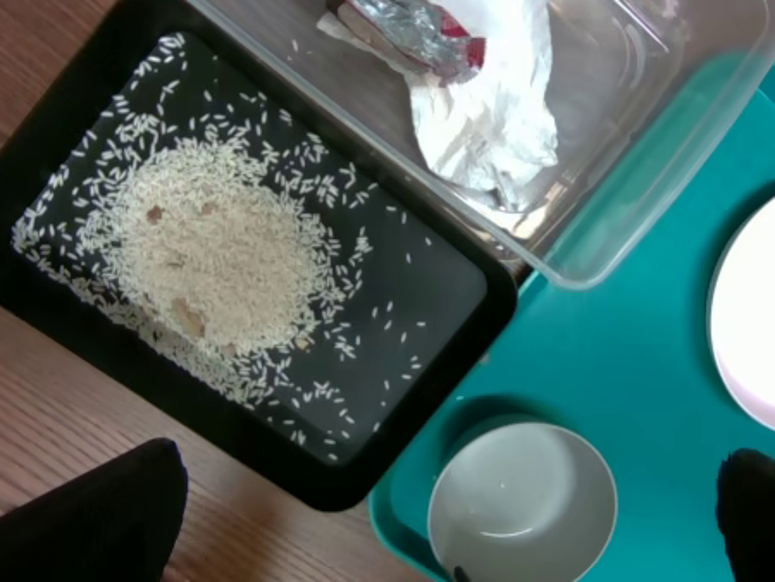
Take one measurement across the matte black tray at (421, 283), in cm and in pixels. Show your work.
Actual size ≈ 29.7 cm
Edge pixels: (33, 109), (428, 417)
Size in the image = √((428 − 33)² + (417 − 109)²) = 501 px
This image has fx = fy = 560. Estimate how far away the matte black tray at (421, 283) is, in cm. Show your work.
Distance = focal length × actual size ÷ size in the image = 560 × 29.7 ÷ 501 = 33.2 cm
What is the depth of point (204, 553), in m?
0.37
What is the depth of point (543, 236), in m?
0.36
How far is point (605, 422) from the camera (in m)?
0.39
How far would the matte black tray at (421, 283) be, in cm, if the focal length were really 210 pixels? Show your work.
Distance = focal length × actual size ÷ size in the image = 210 × 29.7 ÷ 501 = 12.4 cm
